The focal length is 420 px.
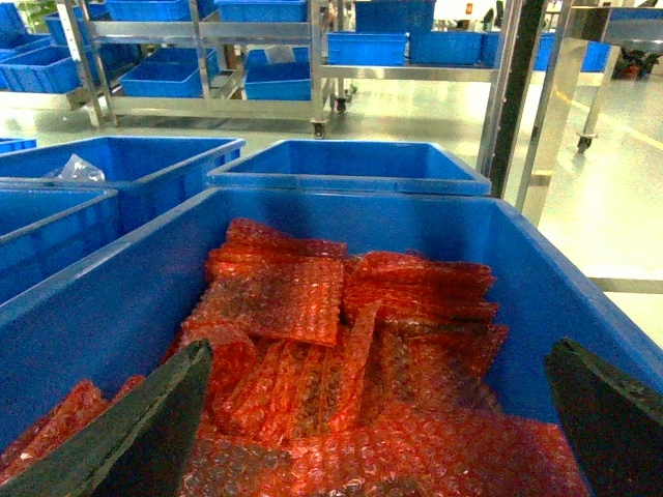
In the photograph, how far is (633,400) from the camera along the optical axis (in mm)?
78

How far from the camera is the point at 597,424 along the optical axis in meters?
0.084

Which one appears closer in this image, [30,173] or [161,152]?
[30,173]

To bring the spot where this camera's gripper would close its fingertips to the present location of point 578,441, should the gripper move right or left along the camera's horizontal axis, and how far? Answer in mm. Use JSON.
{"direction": "right", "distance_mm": 43}

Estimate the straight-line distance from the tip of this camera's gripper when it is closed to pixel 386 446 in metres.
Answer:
0.155

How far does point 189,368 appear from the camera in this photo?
85 millimetres

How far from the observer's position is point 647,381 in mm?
192

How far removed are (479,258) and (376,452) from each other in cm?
32.2

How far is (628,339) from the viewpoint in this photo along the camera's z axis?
0.221 metres

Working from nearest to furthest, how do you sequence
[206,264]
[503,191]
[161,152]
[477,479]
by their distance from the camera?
[477,479]
[206,264]
[503,191]
[161,152]

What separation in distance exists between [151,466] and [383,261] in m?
0.355

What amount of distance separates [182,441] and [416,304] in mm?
329

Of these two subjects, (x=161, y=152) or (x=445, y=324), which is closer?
(x=445, y=324)

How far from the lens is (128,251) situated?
325 millimetres

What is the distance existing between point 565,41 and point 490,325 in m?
0.495

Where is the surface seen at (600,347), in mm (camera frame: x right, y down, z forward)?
(147, 52, 233)

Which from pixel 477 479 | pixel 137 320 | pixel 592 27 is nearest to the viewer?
pixel 477 479

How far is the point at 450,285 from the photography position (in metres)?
0.413

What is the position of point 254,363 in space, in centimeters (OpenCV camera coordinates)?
(-6.2, 8.0, 30.7)

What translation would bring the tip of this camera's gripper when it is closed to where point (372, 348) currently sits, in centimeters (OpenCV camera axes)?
(2.1, 5.9, 26.8)

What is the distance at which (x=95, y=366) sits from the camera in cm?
28.6

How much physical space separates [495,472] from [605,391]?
158mm

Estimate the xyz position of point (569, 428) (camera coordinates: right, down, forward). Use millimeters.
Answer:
(51, 39, 92)

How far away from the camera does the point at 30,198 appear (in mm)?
514

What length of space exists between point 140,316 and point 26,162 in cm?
62.8

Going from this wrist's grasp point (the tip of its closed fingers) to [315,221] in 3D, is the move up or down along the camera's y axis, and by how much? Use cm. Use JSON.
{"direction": "up", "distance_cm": 6.5}

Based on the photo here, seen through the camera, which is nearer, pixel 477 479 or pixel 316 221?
pixel 477 479
